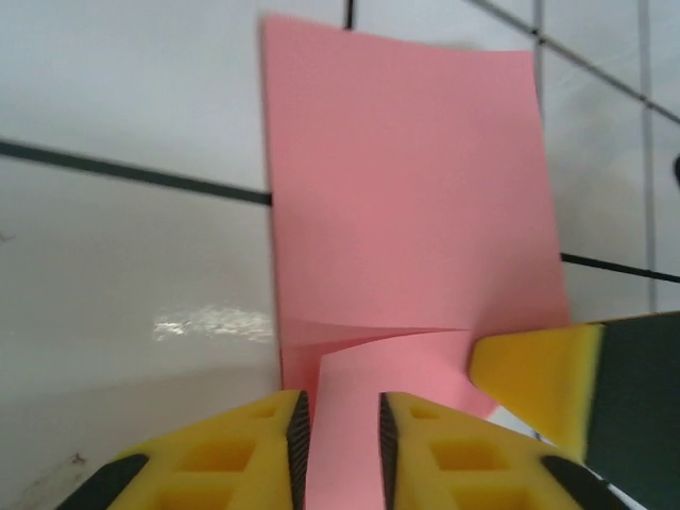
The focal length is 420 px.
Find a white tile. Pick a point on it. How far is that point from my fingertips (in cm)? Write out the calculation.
Where the fingertips would meet: pixel (344, 410), depth ≈ 9.4 cm
White tile: pixel (593, 122), depth ≈ 21.0 cm
Ahead = object depth - fingertip depth = 21.0 - 9.4 = 11.6 cm
Right of the fingertips ≈ 12.7 cm
Down from the fingertips ≈ -10.2 cm
Straight-line distance = √(ahead² + right² + down²) = √(11.6² + 12.7² + (-10.2)²) = 20.0 cm
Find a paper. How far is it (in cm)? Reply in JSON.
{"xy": [423, 366], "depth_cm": 13.8}
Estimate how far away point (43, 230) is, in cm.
9.2
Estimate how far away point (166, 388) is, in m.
0.102
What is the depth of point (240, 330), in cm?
11.2
